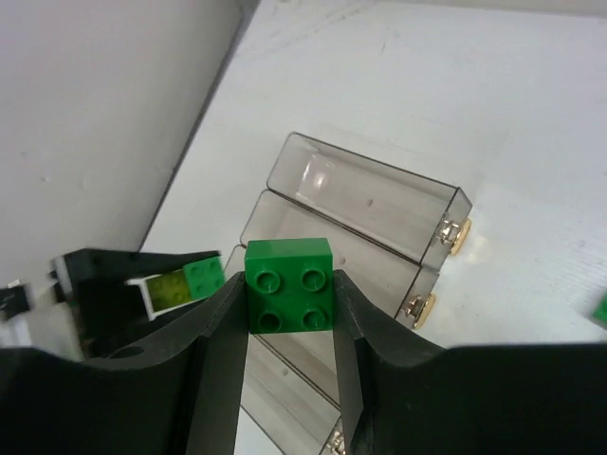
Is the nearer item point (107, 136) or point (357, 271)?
point (357, 271)

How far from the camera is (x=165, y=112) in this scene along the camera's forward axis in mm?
715

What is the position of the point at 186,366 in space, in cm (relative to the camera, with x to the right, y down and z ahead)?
(-2.2, 2.5, 6.9)

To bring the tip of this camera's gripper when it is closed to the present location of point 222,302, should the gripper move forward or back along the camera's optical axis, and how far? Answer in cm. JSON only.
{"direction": "back", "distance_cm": 4.1}

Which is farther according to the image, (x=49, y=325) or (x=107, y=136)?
(x=107, y=136)

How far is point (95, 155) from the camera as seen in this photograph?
0.653 metres

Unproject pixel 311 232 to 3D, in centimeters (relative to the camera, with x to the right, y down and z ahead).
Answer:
(0.8, 0.3, 48.8)

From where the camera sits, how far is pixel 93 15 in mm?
565

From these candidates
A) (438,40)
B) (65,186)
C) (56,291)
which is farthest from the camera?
(65,186)

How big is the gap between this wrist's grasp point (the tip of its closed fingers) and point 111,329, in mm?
182

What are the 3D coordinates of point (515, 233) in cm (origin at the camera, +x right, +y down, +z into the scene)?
(20.1, 0.3, 35.7)

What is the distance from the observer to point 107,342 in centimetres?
25.2

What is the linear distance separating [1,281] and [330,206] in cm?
57.7

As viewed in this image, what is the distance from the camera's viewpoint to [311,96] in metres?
0.538

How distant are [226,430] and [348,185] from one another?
0.395 meters

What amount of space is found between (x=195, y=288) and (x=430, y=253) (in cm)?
20.9

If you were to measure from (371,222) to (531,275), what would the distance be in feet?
0.568

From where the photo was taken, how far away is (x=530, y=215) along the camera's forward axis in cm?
35.3

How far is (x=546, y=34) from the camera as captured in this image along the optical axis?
37.7 cm

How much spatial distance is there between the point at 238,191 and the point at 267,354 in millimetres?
247

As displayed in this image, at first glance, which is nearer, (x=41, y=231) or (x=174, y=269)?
(x=174, y=269)

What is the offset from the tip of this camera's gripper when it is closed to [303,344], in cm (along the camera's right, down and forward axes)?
(0.3, 12.1, 31.1)

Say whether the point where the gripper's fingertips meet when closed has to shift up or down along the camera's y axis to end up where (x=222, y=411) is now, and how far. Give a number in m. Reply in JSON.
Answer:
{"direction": "down", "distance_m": 0.027}

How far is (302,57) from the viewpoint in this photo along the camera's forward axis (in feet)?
1.854

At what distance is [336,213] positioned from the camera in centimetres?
47.4

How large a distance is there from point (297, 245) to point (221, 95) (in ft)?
1.929

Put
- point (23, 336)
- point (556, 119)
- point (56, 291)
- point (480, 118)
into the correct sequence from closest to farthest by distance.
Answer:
point (23, 336) → point (56, 291) → point (556, 119) → point (480, 118)
